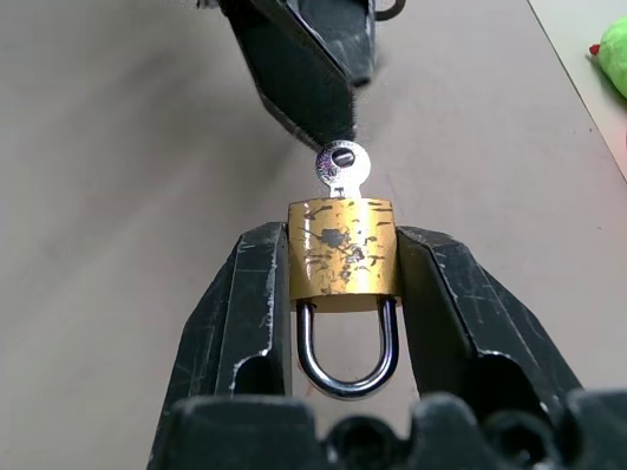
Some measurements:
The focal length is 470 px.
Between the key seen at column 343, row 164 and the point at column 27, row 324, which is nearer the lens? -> the key seen at column 343, row 164
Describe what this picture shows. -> A black gripper holds a worn brass padlock with a key in it, while another black gripper reaches toward the key from above.
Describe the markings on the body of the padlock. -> It is covered in dark scratches and worn patches.
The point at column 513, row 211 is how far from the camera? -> 23.8 centimetres
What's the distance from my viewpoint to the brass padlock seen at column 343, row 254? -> 10.0 centimetres
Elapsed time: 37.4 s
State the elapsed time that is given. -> The elapsed time is 37.4 s.
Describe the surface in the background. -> It is a plain, smooth, greyish surface.
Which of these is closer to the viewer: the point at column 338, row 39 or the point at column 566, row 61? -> the point at column 338, row 39
